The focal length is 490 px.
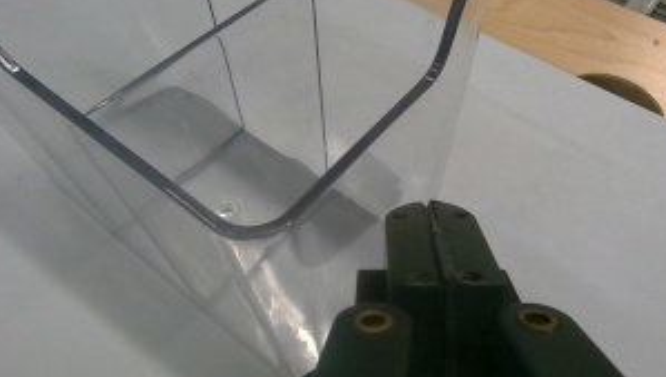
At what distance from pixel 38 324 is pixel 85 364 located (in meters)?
0.021

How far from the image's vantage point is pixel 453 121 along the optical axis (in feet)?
0.614

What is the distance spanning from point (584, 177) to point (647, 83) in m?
0.096

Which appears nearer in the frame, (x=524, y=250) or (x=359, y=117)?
(x=524, y=250)

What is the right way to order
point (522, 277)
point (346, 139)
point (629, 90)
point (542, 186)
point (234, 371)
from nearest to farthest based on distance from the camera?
point (234, 371)
point (522, 277)
point (542, 186)
point (346, 139)
point (629, 90)

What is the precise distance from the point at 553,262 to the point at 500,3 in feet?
0.567

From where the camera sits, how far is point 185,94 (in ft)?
0.681

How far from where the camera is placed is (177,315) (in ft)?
0.488

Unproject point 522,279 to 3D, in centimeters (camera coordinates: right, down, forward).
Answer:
(6.2, 3.0, 15.1)

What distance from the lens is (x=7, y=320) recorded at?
15.0 cm

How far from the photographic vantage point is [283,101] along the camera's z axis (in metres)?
0.204

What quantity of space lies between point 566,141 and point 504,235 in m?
0.053

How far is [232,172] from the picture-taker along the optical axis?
0.182 meters

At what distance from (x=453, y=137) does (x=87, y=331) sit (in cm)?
13.9

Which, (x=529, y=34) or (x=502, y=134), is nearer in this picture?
(x=502, y=134)

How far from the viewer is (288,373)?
0.393 ft

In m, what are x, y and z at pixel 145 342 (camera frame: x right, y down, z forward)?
(-0.054, 0.045, 0.144)

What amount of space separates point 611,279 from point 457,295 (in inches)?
4.12

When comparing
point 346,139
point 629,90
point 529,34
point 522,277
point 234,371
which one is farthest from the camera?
point 529,34

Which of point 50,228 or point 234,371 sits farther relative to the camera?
point 50,228

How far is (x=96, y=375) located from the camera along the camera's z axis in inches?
5.48

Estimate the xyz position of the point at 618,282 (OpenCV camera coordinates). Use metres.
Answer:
(0.093, 0.030, 0.148)

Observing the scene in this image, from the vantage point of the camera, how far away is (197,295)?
0.460 feet
